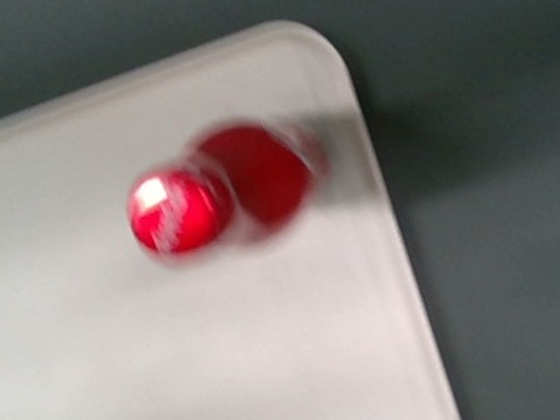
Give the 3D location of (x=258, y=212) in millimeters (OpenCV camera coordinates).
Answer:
(-7, 1, 241)

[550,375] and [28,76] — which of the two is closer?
[550,375]

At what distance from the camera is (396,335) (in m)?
0.37

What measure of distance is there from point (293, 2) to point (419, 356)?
203mm

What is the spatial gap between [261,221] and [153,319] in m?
0.17

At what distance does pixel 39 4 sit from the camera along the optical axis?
1.243ft

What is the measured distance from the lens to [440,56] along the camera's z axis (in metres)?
0.35

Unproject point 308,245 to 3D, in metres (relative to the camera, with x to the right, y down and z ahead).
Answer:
(0.016, 0.020, 0.371)

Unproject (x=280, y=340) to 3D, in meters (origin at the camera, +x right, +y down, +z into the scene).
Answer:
(0.001, 0.074, 0.382)

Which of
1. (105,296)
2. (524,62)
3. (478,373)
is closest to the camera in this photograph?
(524,62)

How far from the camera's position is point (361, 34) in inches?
13.84

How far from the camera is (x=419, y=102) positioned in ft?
1.15

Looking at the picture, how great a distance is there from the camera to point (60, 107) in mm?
385

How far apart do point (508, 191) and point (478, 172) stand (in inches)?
0.75

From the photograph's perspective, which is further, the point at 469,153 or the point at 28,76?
the point at 28,76

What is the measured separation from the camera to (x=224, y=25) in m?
0.36

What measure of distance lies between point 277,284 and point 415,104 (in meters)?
0.12

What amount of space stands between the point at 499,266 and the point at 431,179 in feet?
0.20

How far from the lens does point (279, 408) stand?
15.27 inches

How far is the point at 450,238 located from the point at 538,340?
0.07m

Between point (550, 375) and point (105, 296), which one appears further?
point (105, 296)

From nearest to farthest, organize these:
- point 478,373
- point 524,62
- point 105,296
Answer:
point 524,62 < point 478,373 < point 105,296

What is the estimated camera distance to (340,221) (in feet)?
1.20
